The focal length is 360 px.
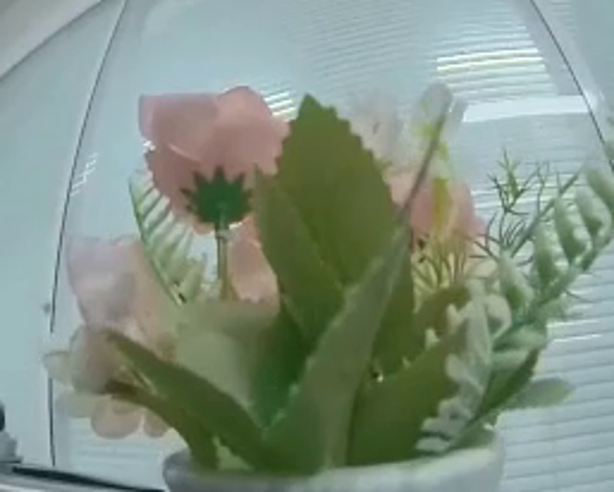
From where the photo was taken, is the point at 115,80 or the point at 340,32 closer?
the point at 340,32

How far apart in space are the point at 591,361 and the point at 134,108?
1068mm

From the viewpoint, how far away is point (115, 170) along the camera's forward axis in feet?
2.693

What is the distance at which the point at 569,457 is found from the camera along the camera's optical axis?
0.353 m

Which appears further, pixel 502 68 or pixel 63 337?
pixel 63 337

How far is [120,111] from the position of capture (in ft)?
2.946

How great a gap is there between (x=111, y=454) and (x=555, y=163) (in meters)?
0.920

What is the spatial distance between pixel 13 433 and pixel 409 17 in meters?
1.297

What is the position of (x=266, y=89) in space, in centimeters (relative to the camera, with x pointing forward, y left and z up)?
(74.6, 8.5, 32.4)

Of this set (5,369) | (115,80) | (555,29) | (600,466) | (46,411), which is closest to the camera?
(600,466)

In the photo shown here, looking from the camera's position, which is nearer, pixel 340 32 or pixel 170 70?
pixel 340 32

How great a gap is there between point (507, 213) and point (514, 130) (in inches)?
6.23

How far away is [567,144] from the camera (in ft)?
1.646

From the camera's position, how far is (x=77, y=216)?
2.654 ft

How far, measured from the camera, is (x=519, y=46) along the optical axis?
0.593m

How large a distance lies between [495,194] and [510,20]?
1.331ft

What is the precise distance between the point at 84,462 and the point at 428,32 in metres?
1.089

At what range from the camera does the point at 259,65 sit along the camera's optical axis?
0.786 meters

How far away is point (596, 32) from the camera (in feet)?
1.801

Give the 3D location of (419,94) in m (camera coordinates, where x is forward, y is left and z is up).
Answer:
(0.624, -0.193, 0.275)

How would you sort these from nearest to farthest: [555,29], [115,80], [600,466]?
[600,466]
[555,29]
[115,80]

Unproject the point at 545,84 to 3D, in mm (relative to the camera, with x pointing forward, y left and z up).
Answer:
(548, -401, 298)

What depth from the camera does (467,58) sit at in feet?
2.042
